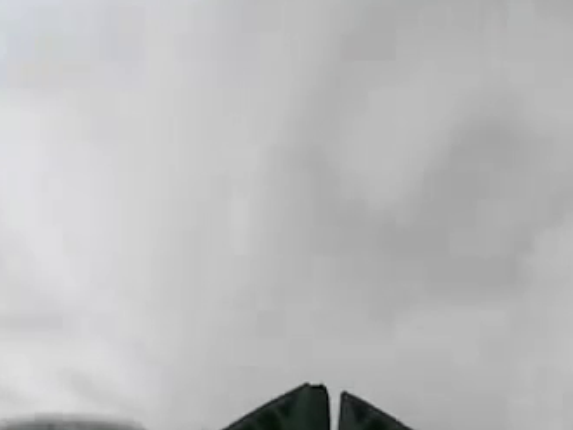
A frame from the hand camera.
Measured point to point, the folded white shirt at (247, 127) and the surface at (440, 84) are 37 millimeters apart.
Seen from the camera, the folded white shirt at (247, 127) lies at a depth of 150 millimeters.
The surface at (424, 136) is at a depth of 144 millimeters.
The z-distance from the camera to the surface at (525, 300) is 155 millimeters.
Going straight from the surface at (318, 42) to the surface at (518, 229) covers 52 millimeters.
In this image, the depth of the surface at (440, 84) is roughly 139 millimeters.
